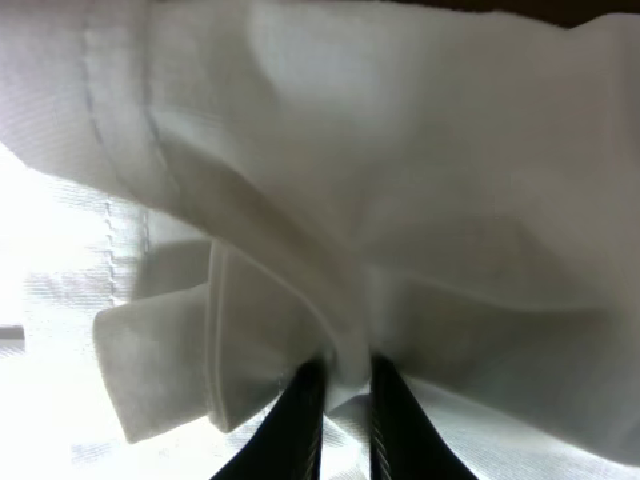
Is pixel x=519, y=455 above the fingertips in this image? No
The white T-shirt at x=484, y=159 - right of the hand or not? Yes
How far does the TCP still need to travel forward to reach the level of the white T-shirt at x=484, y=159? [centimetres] 1.5 centimetres
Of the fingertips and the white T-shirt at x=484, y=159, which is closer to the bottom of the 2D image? The fingertips
